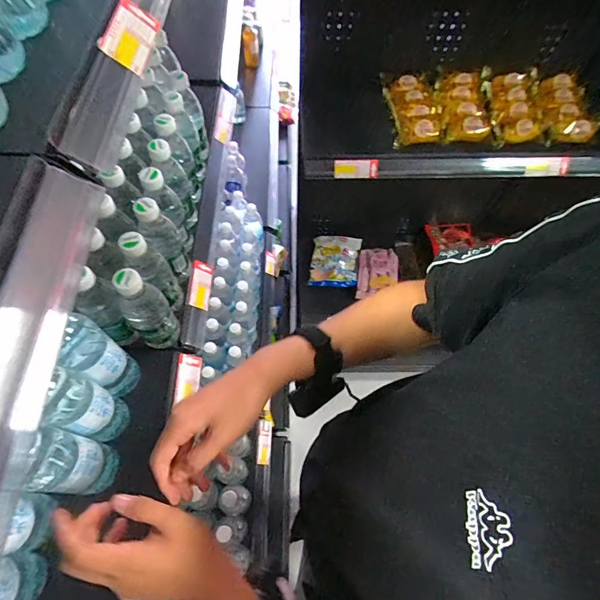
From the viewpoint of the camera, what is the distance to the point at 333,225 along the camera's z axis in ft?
4.699

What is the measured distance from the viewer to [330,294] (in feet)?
4.174

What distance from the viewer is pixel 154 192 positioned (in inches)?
22.76

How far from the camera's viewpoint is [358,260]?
4.248 ft

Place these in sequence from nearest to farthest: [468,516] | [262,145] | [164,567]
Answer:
[468,516]
[164,567]
[262,145]

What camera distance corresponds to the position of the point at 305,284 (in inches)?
50.07

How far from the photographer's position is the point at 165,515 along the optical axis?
36.7cm

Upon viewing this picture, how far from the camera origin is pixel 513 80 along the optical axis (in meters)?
0.851

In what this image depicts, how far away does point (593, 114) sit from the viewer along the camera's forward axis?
2.705 feet

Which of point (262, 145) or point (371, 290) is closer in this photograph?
point (371, 290)

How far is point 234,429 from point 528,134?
834 millimetres

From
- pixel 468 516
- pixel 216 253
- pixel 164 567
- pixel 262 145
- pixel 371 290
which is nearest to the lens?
pixel 468 516

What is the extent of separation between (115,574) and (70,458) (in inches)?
5.59

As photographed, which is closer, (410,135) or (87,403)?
(87,403)

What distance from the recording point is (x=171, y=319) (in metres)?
0.599

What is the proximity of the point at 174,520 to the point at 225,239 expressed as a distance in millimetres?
875

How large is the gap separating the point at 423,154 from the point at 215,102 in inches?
20.05

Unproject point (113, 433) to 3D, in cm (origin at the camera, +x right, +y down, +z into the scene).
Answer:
(-26.8, 19.2, 55.5)

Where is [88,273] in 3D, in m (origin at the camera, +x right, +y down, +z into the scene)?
(-0.274, -0.034, 0.500)

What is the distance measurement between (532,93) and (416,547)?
92.1 cm

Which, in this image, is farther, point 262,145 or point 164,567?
point 262,145

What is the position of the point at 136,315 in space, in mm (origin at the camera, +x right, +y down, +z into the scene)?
(-227, 22, 536)

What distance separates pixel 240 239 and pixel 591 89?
941mm
